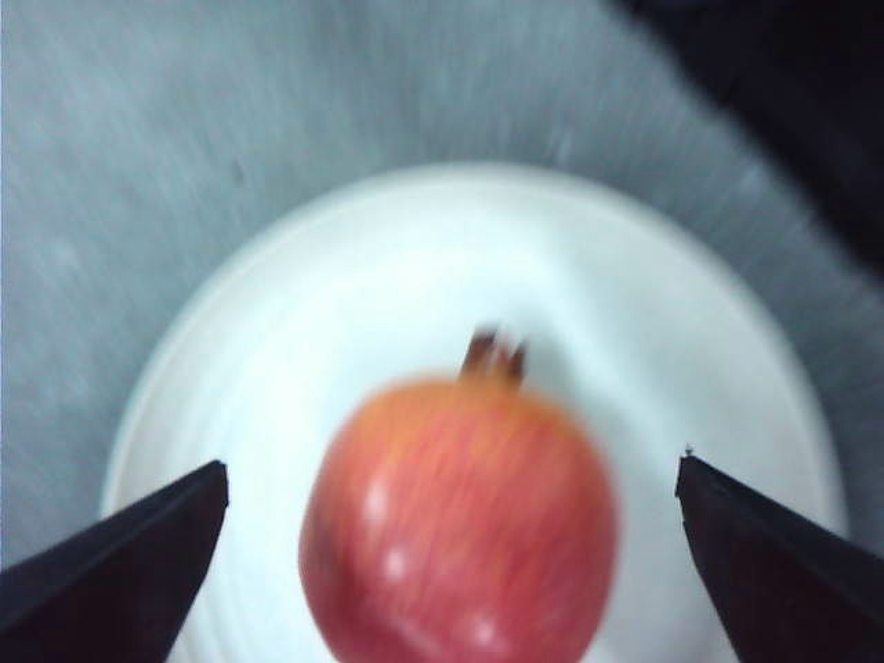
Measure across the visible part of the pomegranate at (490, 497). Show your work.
Actual size ≈ 6.9 cm
Opposite edges: (311, 497), (613, 497)
Size in the image = 613 - 311 = 302 px
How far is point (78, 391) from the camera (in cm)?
22.7
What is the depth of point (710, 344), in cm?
18.9
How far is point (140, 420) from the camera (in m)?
0.197
